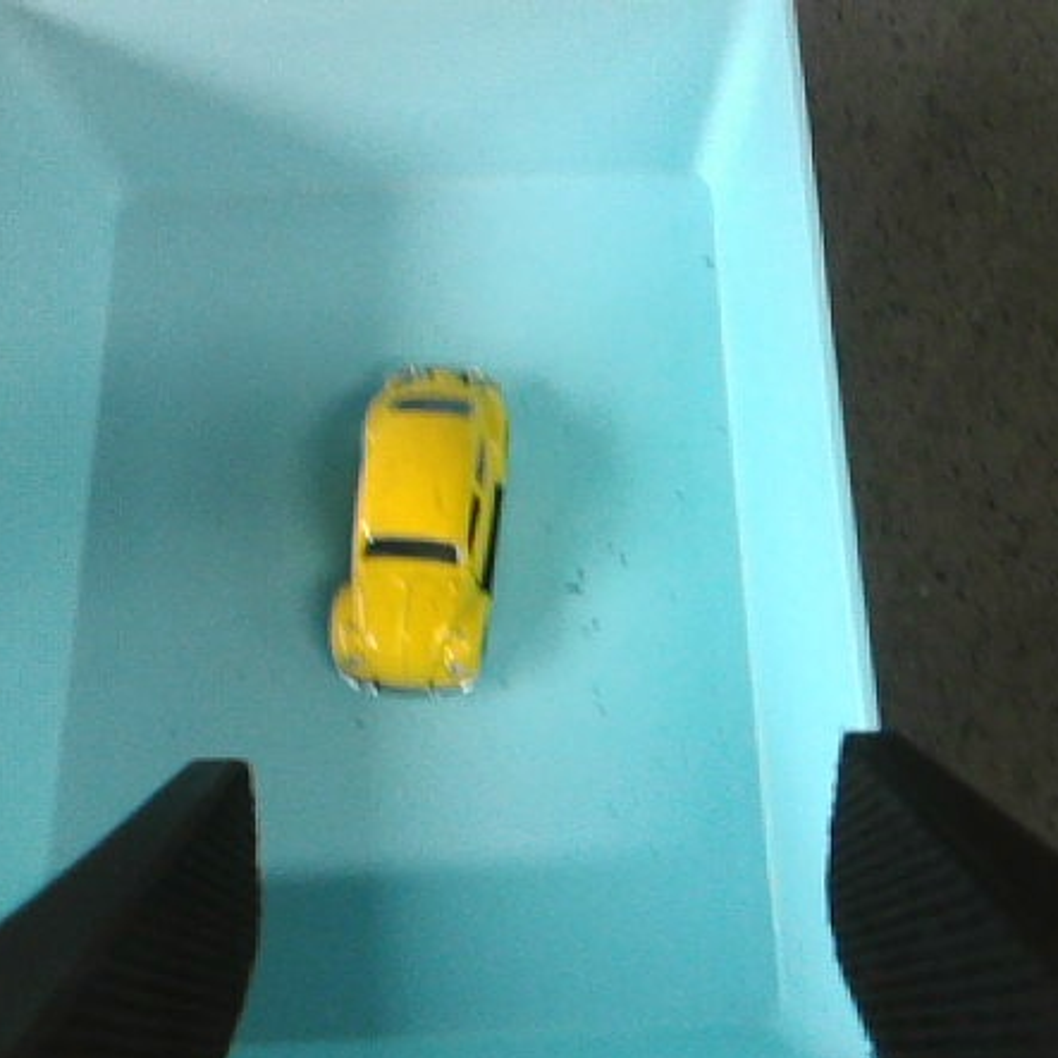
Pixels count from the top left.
The estimated width of the small rounded toy beetle car seen at [423, 533] is 42 millimetres.
Measured from the camera, the shallow rectangular plastic box seen at [786, 457] is 338 millimetres away.
The longest measurement of the small rounded toy beetle car seen at [423, 533] is around 102 millimetres.
From the look of it, the small rounded toy beetle car seen at [423, 533] is 343 millimetres from the camera.
